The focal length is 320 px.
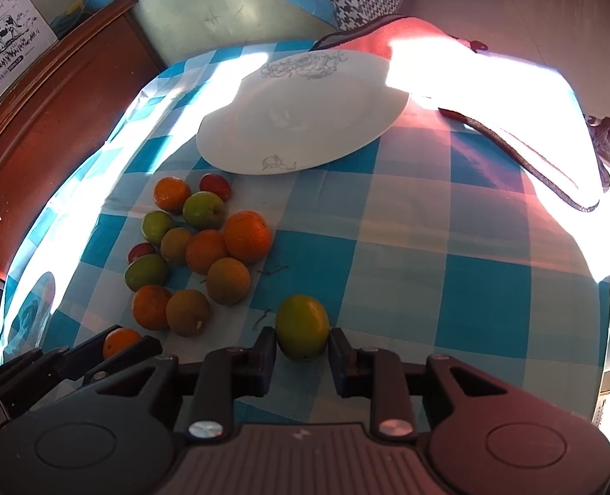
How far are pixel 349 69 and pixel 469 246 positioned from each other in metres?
0.22

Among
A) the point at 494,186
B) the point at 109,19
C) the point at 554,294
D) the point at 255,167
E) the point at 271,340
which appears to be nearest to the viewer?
the point at 271,340

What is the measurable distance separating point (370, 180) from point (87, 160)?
15.82 inches

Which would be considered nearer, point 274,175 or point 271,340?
point 271,340

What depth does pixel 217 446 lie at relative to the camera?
5.0cm

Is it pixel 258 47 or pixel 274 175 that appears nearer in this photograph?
pixel 274 175

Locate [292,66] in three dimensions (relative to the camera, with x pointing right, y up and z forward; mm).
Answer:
(-13, 206, 324)

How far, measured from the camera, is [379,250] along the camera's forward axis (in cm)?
19.5

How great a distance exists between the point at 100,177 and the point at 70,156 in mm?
81

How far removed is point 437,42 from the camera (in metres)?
0.26

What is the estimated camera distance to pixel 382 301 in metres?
0.18

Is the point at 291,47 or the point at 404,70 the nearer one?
the point at 404,70

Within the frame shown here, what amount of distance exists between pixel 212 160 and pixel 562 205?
279mm

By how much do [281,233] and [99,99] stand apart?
404 mm

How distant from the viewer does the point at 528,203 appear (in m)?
0.18

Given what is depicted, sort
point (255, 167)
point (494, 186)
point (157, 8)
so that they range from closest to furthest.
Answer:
point (494, 186)
point (255, 167)
point (157, 8)

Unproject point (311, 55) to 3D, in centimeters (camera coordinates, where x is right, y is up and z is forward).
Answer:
(0.8, 22.1, 32.3)

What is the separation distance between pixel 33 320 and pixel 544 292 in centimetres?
47.3

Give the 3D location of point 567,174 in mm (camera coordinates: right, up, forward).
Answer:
(189, 55, 170)

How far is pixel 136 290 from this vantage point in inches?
8.38

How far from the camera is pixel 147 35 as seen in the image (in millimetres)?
424

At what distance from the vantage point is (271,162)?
0.779ft

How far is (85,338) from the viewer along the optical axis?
22.6 cm
